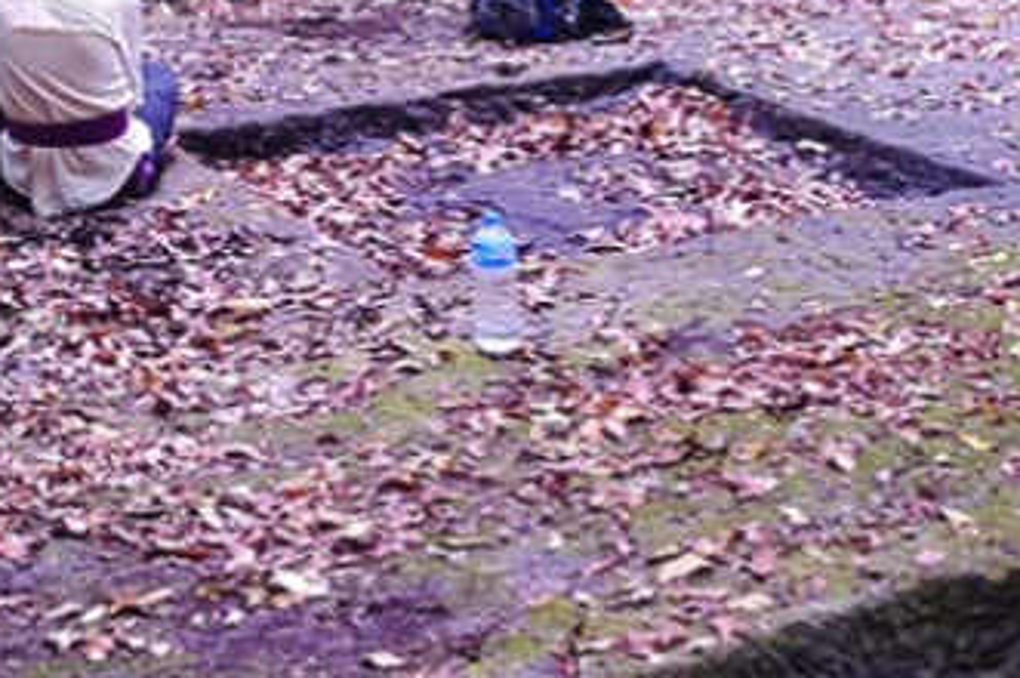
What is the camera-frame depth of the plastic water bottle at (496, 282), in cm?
589.1
